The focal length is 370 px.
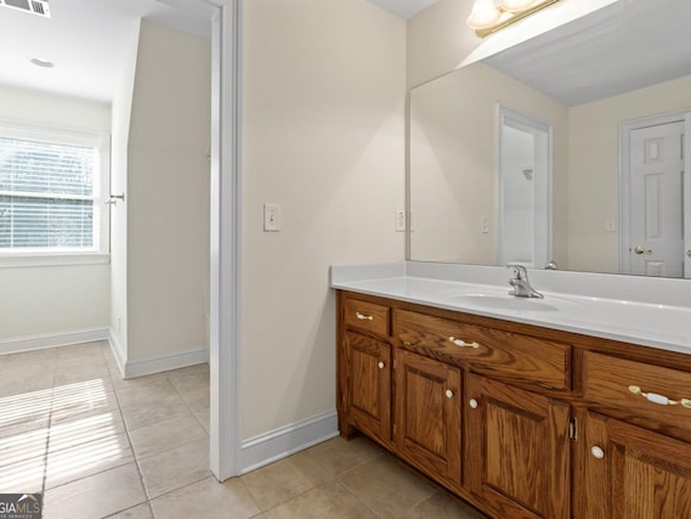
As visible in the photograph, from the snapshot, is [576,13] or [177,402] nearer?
[576,13]

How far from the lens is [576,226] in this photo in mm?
1565

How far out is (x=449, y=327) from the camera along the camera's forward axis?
4.44 ft

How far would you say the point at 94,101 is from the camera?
12.6ft

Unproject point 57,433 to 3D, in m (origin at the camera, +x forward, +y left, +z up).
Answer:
(2.04, 1.56, -0.94)

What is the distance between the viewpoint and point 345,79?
6.43 ft

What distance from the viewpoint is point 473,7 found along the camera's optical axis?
6.05ft

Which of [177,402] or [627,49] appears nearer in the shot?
[627,49]

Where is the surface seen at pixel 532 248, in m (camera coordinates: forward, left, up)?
(1.73, -0.89, 0.05)

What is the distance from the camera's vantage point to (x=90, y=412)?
89.5 inches

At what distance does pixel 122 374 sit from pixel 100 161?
7.68ft

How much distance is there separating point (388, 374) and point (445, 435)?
1.15 ft

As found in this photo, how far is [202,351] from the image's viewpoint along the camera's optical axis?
319cm

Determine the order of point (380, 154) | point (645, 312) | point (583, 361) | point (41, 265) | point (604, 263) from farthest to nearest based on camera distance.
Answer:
point (41, 265) > point (380, 154) > point (604, 263) > point (645, 312) > point (583, 361)

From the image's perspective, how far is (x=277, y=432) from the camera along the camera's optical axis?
176cm

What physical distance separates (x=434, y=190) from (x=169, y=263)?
219 centimetres

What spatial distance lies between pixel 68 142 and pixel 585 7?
440 cm

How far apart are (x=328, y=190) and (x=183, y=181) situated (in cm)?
173

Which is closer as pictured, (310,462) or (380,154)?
(310,462)

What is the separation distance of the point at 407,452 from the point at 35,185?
4194 millimetres

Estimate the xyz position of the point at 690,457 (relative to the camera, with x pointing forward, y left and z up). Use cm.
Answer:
(82, -78, -45)

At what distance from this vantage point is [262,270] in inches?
67.0

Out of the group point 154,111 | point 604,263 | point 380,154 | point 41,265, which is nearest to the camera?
point 604,263
